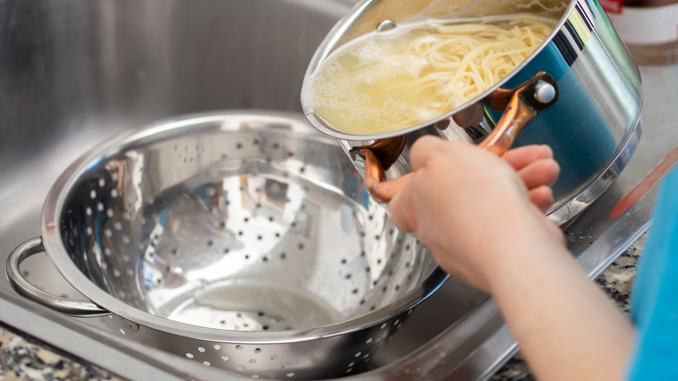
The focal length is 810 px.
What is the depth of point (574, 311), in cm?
30.2
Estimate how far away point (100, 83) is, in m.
0.768
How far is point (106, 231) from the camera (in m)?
0.569
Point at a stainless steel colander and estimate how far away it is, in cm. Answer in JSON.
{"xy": [230, 247], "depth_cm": 61.5}
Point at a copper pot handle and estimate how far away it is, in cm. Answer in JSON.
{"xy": [493, 142], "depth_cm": 36.4}
